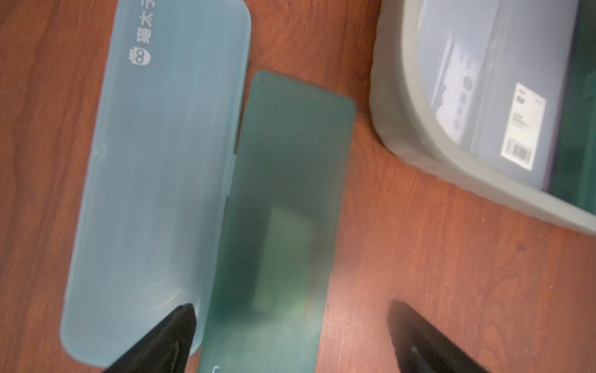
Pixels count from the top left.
Which half, top or bottom, does the light blue case at pixel column 156, row 192 occupy after the frame is given a three-quarter turn anticlockwise?
Options: bottom | top
top
If this photo were printed and then turned round through a half circle, which side would the light blue case at pixel column 156, row 192 be on, right or left?
Options: left | right
right
